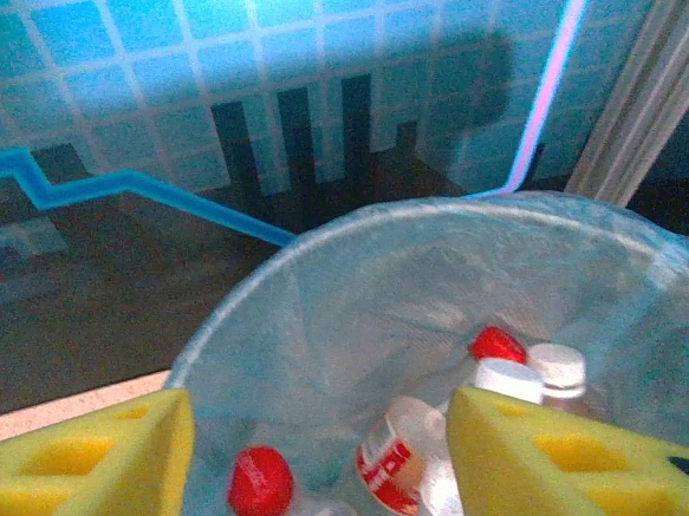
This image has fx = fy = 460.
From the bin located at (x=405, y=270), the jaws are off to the left as seen in the photo.
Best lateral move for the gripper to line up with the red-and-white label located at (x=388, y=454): right.
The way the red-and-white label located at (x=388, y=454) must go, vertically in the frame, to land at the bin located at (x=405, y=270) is up.
